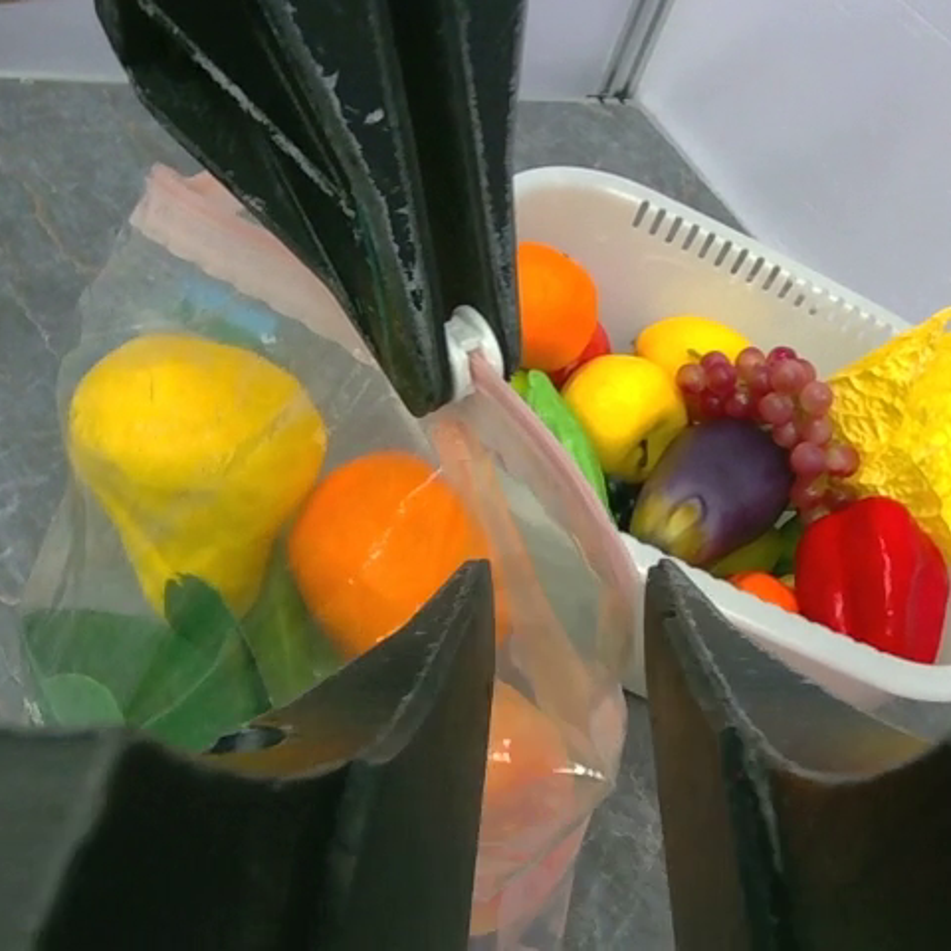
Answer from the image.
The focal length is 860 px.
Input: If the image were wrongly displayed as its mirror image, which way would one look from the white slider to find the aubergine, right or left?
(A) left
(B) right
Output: A
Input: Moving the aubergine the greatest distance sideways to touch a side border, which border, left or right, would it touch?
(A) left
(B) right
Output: A
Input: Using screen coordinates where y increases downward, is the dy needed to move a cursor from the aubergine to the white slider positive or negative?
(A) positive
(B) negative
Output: B
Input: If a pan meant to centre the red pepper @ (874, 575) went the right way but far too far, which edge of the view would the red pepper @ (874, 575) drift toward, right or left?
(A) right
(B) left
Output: B
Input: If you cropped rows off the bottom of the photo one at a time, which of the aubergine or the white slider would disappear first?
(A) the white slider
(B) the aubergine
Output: B
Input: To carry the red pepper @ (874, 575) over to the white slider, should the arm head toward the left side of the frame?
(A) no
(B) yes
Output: B
